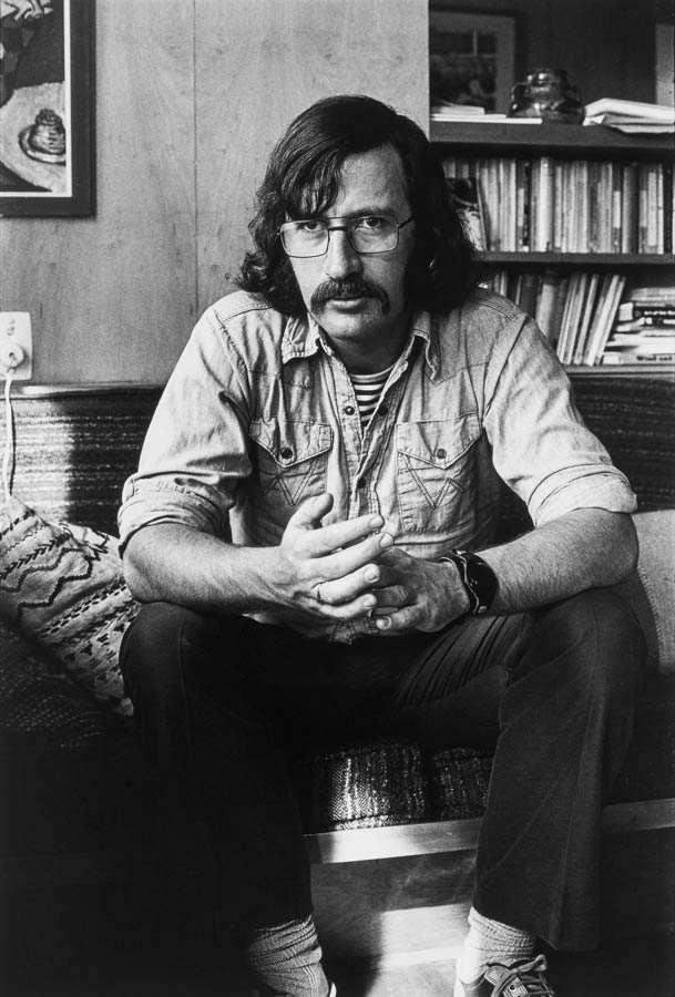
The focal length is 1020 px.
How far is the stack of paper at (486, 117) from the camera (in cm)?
208.0
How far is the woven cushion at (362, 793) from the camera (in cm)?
128.7
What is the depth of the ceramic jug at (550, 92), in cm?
211.5
